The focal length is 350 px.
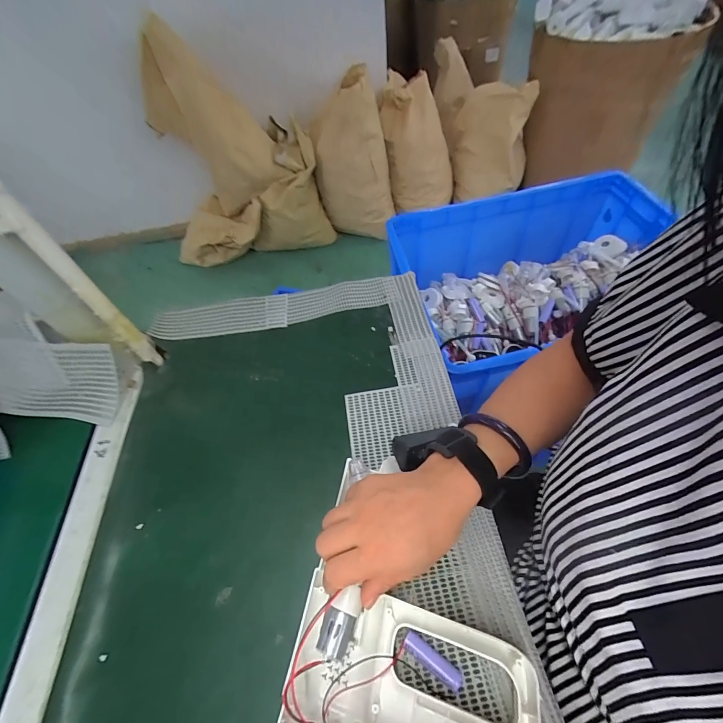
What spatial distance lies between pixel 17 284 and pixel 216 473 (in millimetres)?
285

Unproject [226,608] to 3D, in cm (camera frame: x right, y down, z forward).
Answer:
(-12.5, 23.0, 32.4)

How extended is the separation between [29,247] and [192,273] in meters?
1.66

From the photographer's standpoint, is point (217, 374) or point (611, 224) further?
point (611, 224)

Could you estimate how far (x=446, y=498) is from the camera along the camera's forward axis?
27.1 centimetres

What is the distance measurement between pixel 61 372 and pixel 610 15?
5.869 ft

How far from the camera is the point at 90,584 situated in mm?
338

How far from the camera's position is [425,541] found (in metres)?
0.26

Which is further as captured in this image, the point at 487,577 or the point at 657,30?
the point at 657,30

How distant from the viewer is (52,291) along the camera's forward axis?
0.38m

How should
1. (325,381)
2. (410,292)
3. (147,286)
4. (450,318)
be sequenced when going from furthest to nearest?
(147,286) → (450,318) → (410,292) → (325,381)

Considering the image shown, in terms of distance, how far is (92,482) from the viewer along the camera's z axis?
0.40 metres

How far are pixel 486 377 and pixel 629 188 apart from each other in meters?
0.51

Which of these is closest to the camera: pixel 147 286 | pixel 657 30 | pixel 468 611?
pixel 468 611

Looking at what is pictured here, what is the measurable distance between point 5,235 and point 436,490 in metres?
0.45

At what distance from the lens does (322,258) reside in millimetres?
1767

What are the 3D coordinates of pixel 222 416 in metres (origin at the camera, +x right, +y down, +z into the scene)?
(-0.178, 0.070, 0.447)

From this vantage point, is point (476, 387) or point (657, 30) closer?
point (476, 387)

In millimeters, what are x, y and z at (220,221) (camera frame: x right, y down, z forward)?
(-722, -717, 1792)

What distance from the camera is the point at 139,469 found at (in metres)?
0.41

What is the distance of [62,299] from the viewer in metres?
0.39

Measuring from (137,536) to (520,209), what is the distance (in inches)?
33.68

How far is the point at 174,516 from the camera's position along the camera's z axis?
37.7 cm
